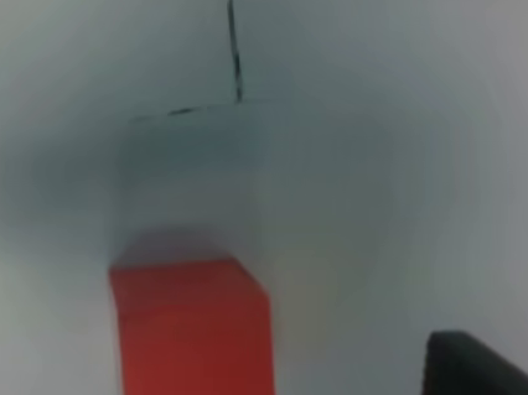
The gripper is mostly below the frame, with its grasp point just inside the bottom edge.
### sideways and vertical correction to aim the gripper at the drawn rectangle?
right: 1.7 cm, then up: 1.5 cm

### From the tips of the fingers, how far forward along the approach axis is the drawn rectangle?
12.1 cm

### Quick sanity check: is the red cube closer than 4 cm to the end effector tips? True or false?
false

